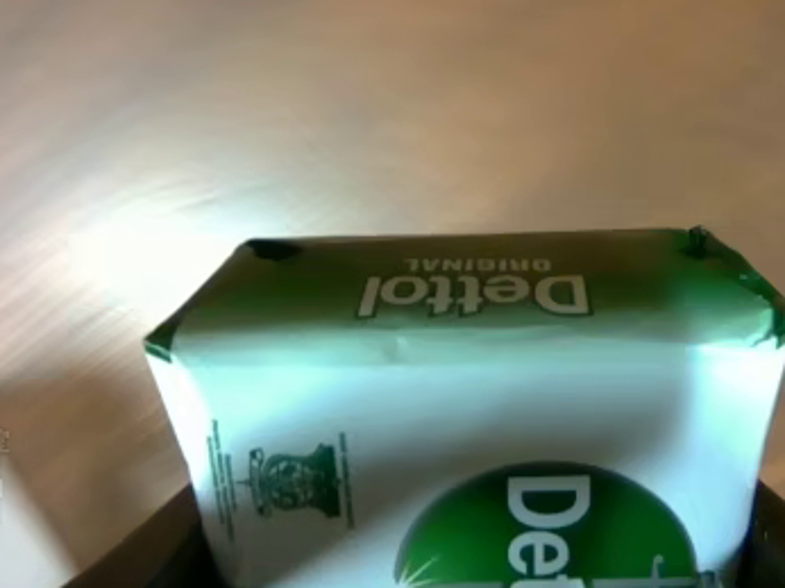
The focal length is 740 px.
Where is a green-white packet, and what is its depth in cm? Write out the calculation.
Location: (470, 407)
Endpoints: (173, 422), (767, 422)
Apparent span = 767 − 173 = 594 px
True span ≈ 5.3 cm
Depth = focal length × true span ÷ apparent span = 740 × 5.3 ÷ 594 = 6.6 cm
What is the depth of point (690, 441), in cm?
6.4
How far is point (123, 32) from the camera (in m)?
0.265
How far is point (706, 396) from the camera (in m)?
0.062
